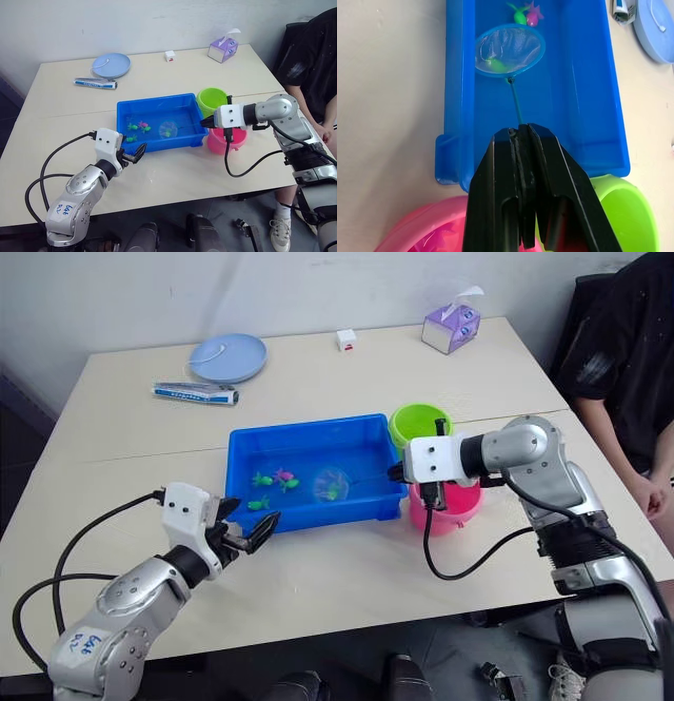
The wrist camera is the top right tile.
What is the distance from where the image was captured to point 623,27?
432 mm

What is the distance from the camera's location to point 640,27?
44.5 centimetres

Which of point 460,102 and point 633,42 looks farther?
point 633,42

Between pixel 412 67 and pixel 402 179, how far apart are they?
106 millimetres

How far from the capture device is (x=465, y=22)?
151 mm

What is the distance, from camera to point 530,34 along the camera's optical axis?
208 mm

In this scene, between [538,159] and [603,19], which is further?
[603,19]

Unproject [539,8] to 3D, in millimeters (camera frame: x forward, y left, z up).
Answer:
(281, -43, 156)

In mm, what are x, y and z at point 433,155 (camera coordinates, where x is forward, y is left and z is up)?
(194, 69, -30)

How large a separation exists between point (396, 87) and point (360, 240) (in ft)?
0.420

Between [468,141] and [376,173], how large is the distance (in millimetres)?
96

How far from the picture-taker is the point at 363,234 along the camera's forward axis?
0.159m

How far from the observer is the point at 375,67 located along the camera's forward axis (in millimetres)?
186

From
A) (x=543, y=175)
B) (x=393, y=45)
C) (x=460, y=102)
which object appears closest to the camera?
(x=543, y=175)

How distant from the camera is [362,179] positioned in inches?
6.49

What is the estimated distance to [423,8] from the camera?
220mm

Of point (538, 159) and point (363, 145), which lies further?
point (363, 145)

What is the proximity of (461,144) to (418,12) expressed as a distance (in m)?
0.169

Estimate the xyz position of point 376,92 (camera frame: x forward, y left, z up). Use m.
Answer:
(0.182, 0.116, 0.027)

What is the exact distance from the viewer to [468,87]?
0.140m

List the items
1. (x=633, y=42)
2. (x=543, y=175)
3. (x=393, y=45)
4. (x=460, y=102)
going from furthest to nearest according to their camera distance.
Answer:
(x=633, y=42) > (x=393, y=45) > (x=460, y=102) > (x=543, y=175)

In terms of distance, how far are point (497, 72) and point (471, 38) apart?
2.52 inches

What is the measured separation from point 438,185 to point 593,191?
0.162 meters
